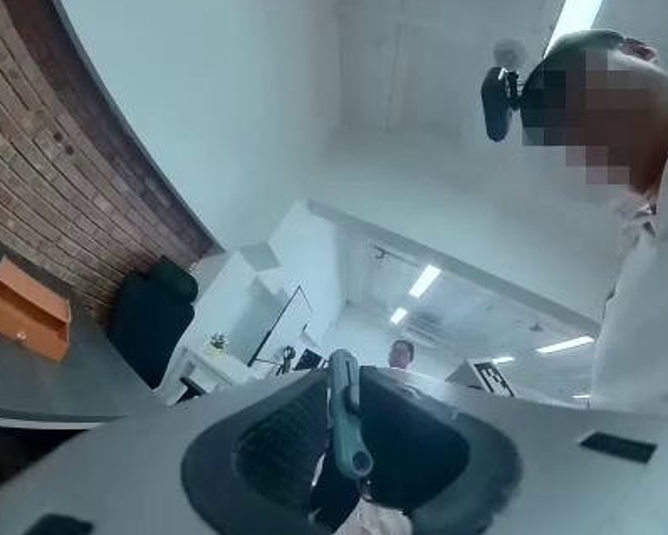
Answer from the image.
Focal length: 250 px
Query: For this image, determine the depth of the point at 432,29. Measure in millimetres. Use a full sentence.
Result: From the lens, the point at 432,29 is about 1205 millimetres away.
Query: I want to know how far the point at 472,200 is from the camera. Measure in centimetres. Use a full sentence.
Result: Looking through the camera, the point at 472,200 is about 187.3 centimetres away.
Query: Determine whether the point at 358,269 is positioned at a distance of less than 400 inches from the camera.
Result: yes
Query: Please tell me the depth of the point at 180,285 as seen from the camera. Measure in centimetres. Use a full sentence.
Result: In camera coordinates, the point at 180,285 has a depth of 131.0 centimetres.
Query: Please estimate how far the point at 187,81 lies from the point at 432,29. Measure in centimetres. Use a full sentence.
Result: From the point at 187,81 to the point at 432,29 it is 155.4 centimetres.
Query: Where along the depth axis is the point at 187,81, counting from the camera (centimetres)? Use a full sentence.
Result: From where the picture was taken, the point at 187,81 is about 81.5 centimetres away.
